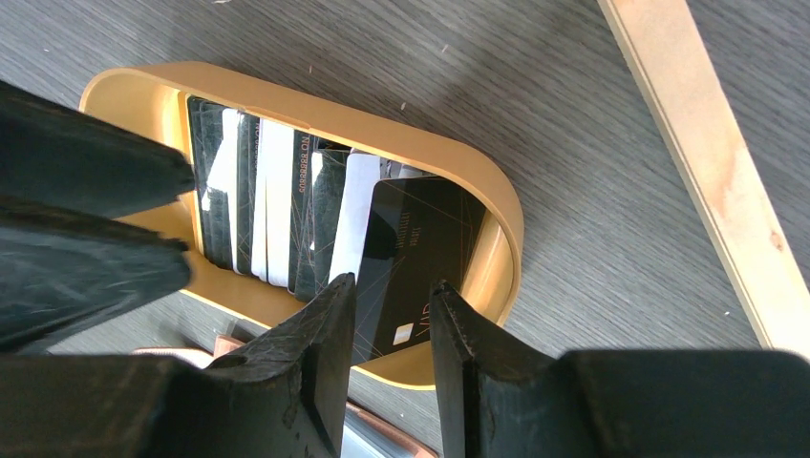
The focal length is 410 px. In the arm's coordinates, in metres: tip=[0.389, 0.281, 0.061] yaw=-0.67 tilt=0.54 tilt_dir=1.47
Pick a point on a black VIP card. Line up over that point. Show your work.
Black VIP card: pixel (426, 215)
Going straight down, the gripper lands at: (403, 266)
Gap right in the picture ≈ 0.006 m
Gap up in the picture ≈ 0.019 m
Picture right, in the arm's axes = (cos(yaw), sin(yaw)) = (cos(-0.67), sin(-0.67)) = (0.784, -0.621)
Picture up, in the arm's axes = (-sin(yaw), cos(yaw)) = (0.621, 0.784)
Move = gap right × picture right + gap up × picture up = 0.006 × (0.784, -0.621) + 0.019 × (0.621, 0.784) = (0.017, 0.011) m
New position = tip + move = (0.389, 0.281) + (0.017, 0.011) = (0.406, 0.292) m
Length of the move = √(0.017² + 0.011²) = 0.02025 m
Already lined up (within 0.02 m)? 0.02025 ≥ 0.02, so no
